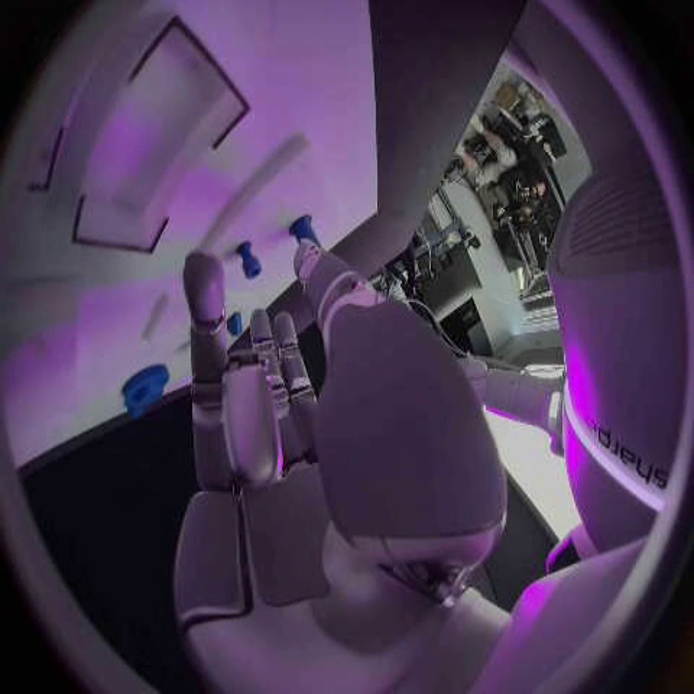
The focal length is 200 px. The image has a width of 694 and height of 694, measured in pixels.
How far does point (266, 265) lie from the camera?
17.1 cm

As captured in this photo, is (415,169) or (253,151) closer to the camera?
(253,151)

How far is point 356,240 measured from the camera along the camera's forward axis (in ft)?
0.939

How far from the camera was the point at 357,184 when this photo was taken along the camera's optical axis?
15.7 cm

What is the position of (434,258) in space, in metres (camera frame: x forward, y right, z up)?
(1.307, 0.686, 0.522)

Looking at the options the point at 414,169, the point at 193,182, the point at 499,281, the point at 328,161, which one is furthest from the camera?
the point at 499,281

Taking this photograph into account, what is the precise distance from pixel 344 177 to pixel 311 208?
35 millimetres

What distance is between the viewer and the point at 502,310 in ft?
7.961

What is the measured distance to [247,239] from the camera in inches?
4.83

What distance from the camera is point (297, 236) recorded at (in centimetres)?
14.5

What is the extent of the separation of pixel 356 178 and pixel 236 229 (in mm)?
108

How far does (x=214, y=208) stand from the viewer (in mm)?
85

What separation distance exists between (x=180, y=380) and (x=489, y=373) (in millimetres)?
640

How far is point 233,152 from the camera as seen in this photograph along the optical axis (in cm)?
6.6

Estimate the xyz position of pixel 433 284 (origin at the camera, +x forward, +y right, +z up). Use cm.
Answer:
(135.4, 68.4, 37.1)

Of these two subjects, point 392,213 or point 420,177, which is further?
point 392,213

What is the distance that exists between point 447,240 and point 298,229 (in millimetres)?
1543
